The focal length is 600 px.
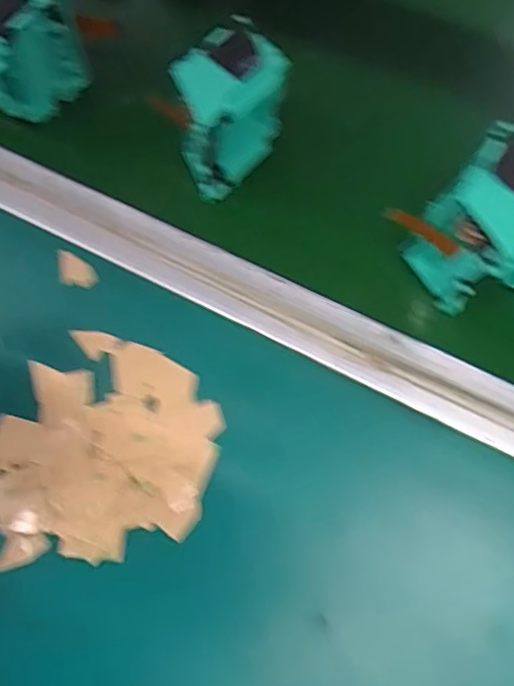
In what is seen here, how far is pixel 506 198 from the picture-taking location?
29.6 cm

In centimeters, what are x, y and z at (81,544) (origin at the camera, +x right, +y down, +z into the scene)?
(-8.8, 10.1, 30.2)

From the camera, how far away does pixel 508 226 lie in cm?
29.6

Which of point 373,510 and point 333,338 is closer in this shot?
point 373,510

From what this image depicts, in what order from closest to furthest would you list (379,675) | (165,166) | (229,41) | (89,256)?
(379,675), (229,41), (89,256), (165,166)

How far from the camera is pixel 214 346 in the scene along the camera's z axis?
34.3cm

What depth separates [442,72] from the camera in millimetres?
424

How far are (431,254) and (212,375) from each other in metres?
0.140

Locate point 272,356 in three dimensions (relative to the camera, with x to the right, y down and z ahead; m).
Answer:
(0.008, 0.007, 0.340)

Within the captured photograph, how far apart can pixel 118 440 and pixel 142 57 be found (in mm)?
264

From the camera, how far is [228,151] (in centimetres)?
38.2

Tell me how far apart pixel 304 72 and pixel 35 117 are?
187 mm

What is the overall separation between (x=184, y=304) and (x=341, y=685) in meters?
0.210

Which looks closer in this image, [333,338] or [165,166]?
[333,338]

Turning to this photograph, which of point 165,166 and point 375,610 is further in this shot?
point 165,166

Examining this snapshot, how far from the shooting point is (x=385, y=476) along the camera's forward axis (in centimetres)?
32.1

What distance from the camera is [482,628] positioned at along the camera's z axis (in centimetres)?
29.8

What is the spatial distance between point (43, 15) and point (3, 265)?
0.151m

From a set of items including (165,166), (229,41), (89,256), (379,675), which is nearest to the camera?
(379,675)

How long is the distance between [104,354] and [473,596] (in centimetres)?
22.6

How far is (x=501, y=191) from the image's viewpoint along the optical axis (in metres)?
0.296

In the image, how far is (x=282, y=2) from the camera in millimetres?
474

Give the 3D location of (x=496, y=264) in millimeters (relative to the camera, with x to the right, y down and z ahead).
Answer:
(116, -38, 297)
